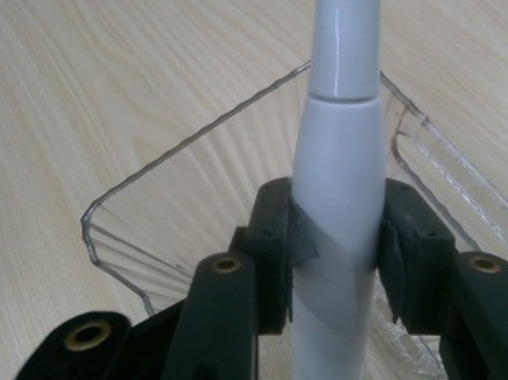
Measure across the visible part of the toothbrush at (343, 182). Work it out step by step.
Physical span ≈ 2.2 cm
Edges: (293, 182), (383, 182)
Span in the image = 383 − 293 = 90 px
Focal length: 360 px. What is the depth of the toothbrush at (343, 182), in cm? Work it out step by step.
Distance = focal length × physical span / span in the image = 360 × 2.2 / 90 = 8.8 cm
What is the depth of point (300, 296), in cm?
9.4
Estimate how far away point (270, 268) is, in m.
0.072
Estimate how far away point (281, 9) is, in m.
0.275
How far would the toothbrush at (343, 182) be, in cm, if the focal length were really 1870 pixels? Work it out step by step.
Distance = focal length × physical span / span in the image = 1870 × 2.2 / 90 = 45.7 cm
